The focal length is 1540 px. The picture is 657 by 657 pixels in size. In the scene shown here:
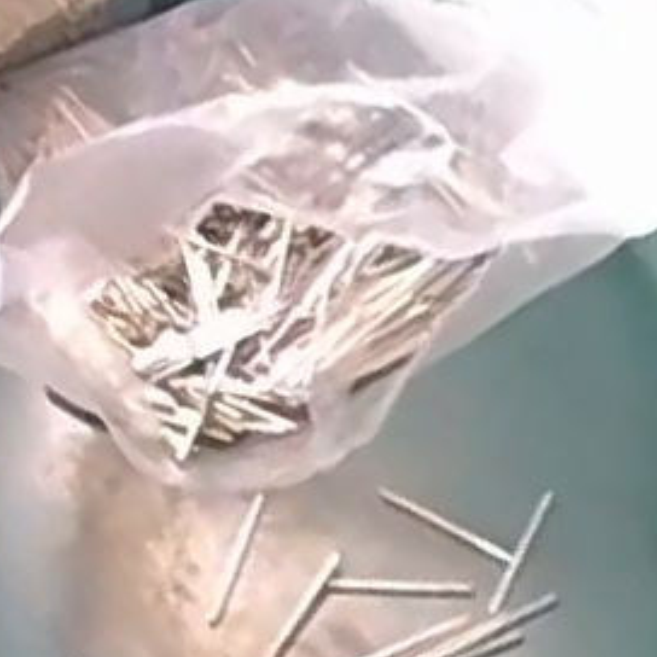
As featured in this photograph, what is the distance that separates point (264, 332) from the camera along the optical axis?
1.512ft

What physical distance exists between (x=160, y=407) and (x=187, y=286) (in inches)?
1.76

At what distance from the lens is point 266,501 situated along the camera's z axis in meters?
0.425

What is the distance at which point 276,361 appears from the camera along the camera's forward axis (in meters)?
0.457

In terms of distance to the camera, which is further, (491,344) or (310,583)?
(491,344)

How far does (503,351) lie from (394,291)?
39mm

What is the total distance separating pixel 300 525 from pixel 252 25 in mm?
191

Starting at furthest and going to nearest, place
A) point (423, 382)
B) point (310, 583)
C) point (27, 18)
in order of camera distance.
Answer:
1. point (27, 18)
2. point (423, 382)
3. point (310, 583)

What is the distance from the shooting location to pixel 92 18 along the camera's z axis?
0.548 metres

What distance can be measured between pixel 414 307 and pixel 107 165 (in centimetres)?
10.3

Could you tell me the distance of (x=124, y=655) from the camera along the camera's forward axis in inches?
15.96

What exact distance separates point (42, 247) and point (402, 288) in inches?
4.69

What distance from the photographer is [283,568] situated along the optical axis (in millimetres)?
413

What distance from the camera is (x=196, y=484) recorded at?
0.430 m

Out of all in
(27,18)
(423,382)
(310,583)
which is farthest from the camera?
(27,18)

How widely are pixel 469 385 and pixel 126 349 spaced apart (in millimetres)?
102

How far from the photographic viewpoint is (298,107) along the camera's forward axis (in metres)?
0.416

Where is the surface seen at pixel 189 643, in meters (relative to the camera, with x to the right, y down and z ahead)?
(-0.036, 0.081, 0.401)

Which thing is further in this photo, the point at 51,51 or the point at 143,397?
the point at 51,51

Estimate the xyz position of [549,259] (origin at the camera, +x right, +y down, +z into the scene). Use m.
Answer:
(0.067, -0.021, 0.477)

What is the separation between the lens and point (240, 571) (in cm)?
41.1

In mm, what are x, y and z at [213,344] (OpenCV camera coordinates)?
(-34, 5, 458)
